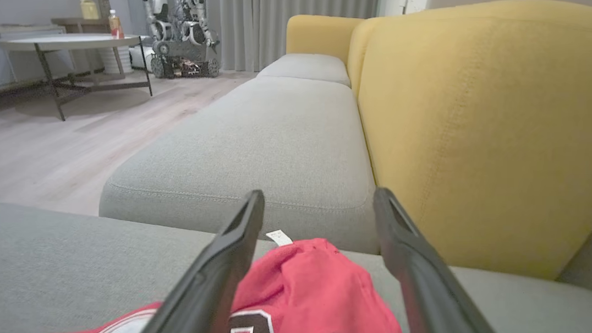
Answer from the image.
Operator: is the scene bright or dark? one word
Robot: Bright
Operator: Could you estimate how far the point at (x=273, y=42) is from the camera (metres)?
Robot: 3.41 metres.
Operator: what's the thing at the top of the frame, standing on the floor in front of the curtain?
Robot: a wheeled robot
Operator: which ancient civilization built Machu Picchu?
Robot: the Inca
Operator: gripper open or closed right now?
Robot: open
Operator: Of the jersey at (x=315, y=281) and the side table at (x=67, y=41), which one is farther from the camera?
Robot: The side table.
Operator: Please tell me whether the point at (x=556, y=109) or the wooden floor at (x=45, y=148) is farther from the camera.
Robot: The wooden floor at (x=45, y=148).
Operator: Range to the point at (x=231, y=25) (metres)?
Robot: 3.38 metres.
